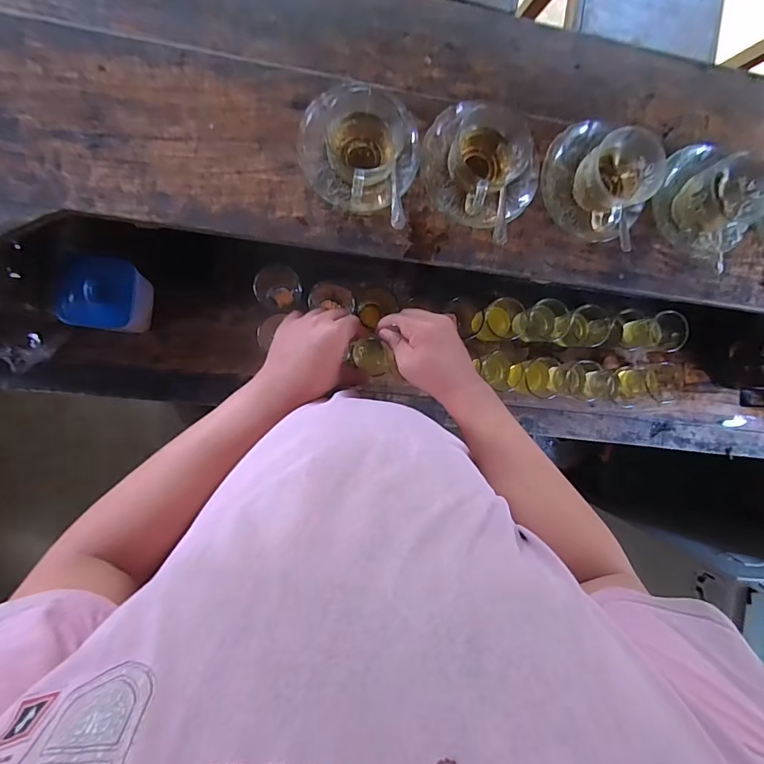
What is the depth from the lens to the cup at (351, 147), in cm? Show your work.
Opposite edges: (357, 83), (357, 215)
Actual span parallel to the image plane ≈ 14.8 cm
Apparent span = 215 - 83 = 132 px
Focal length ≈ 440 px
Distance = focal length × actual span / apparent span = 440 × 14.8 / 132 = 49.3 cm
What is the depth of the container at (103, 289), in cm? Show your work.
Opposite edges: (55, 294), (154, 293)
Actual span parallel to the image plane ≈ 12.7 cm
Apparent span = √((154 - 55)² + (294 - 293)²) = 99 px
Distance = focal length × actual span / apparent span = 440 × 12.7 / 99 = 56.4 cm
